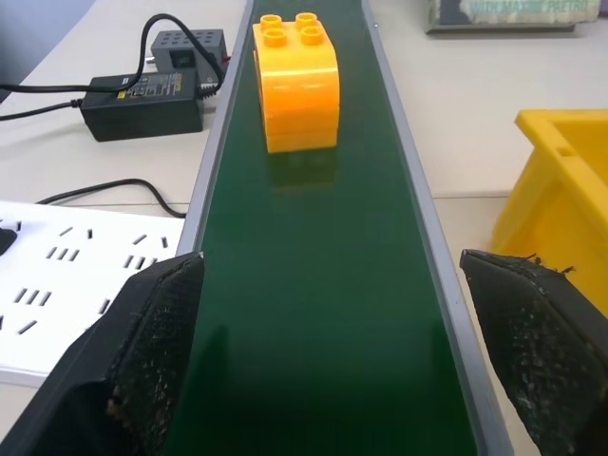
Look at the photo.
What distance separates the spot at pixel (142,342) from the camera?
~6.3 centimeters.

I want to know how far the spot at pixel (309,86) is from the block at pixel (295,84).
~0.6 centimeters.

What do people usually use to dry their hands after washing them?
A towel

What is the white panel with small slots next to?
The dark green strip

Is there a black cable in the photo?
Yes

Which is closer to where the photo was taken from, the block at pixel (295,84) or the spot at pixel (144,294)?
The spot at pixel (144,294).

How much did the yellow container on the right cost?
I can't tell its price from the photo.

